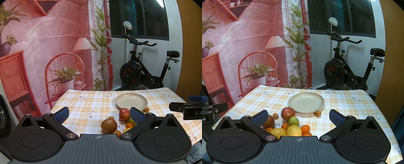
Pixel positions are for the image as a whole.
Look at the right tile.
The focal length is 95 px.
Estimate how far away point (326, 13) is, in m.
1.471
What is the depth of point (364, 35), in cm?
105.7
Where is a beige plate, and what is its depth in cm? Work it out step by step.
Pixel: (320, 99)
Edge pixels: (288, 103), (324, 102)
Size in pixels = sqrt((324 - 288)^2 + (103 - 102)^2) = 36 px
True size: about 19.7 cm
Distance from the camera = focal length * true size / size in pixels = 95 * 19.7 / 36 = 52.0 cm
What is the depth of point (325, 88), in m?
1.677
